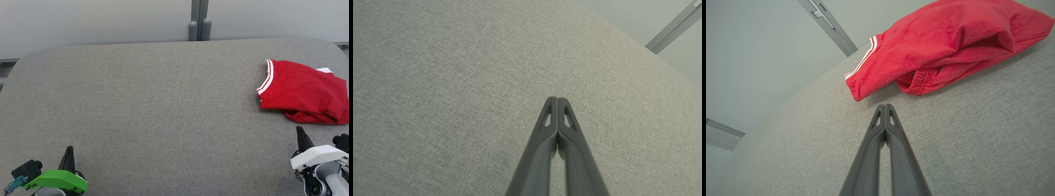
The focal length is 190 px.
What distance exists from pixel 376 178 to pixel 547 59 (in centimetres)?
17.9

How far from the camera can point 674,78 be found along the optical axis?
1.080ft

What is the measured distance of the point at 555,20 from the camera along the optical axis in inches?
10.78

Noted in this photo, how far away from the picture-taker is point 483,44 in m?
0.20

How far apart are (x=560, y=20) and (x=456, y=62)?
180 mm

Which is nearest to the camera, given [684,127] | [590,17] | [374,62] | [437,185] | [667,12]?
[437,185]

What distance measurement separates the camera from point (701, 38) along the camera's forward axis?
1.829 ft

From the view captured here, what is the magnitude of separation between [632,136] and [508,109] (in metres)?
0.14

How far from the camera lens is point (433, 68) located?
6.51 inches

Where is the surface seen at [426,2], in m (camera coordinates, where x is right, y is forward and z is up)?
(-0.107, 0.205, 0.103)

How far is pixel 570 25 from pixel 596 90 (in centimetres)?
12.6

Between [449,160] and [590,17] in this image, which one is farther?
[590,17]

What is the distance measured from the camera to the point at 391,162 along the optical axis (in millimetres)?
126

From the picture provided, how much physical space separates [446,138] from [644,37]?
73.1 centimetres

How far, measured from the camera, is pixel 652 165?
0.619 feet

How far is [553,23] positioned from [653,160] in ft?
0.72

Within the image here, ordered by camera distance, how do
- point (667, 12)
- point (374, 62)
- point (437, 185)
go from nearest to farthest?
point (437, 185) → point (374, 62) → point (667, 12)

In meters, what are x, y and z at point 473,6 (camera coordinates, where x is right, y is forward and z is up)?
(-0.064, 0.226, 0.110)

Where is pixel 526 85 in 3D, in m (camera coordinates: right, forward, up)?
(0.000, 0.188, 0.013)

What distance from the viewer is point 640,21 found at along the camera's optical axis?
1.936 ft

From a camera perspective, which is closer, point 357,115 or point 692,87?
point 357,115

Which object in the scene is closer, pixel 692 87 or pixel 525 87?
pixel 525 87

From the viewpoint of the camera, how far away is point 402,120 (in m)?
0.14
